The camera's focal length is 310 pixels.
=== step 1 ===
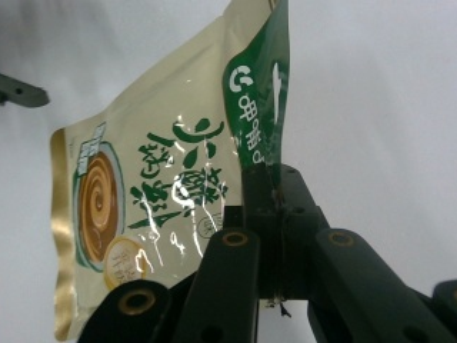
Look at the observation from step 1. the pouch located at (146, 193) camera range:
179 millimeters
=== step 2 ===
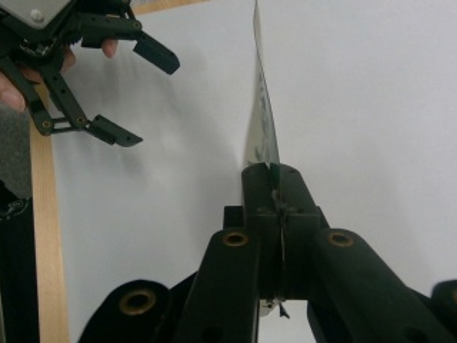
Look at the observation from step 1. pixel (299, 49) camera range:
190 millimeters
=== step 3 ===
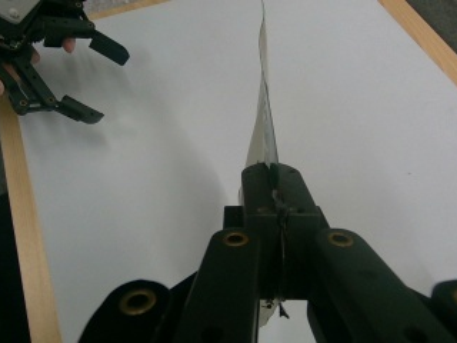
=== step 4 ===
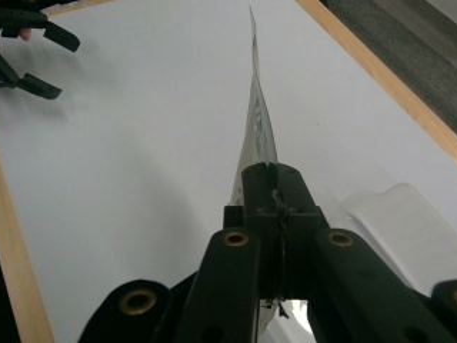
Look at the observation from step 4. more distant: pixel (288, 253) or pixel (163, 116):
Pixel (163, 116)
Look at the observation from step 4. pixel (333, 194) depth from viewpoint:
374 millimeters
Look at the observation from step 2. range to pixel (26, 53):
222 millimeters
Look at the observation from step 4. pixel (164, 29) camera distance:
478 millimeters
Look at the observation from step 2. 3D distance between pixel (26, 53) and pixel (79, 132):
97 millimeters
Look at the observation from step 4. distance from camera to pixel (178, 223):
350 millimeters
